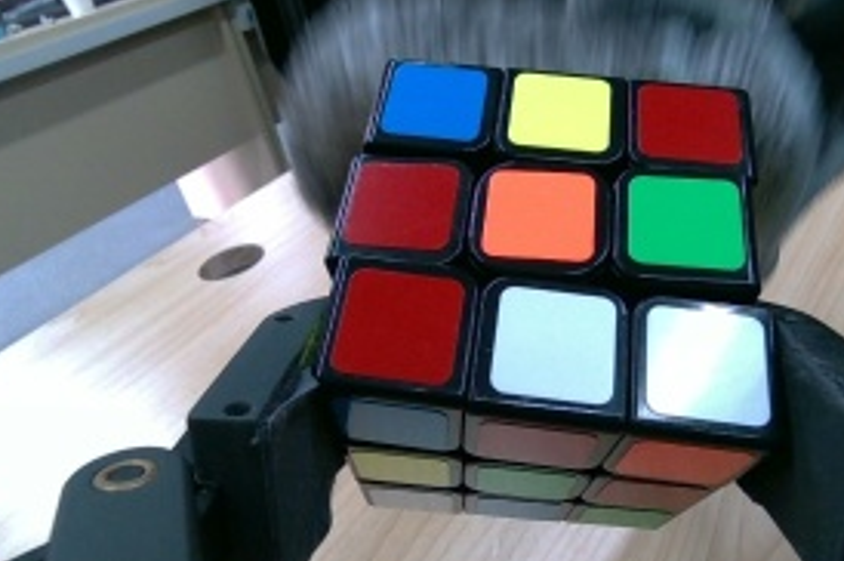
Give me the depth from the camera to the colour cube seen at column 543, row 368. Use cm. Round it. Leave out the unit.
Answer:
8
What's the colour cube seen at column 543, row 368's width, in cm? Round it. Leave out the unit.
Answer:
6
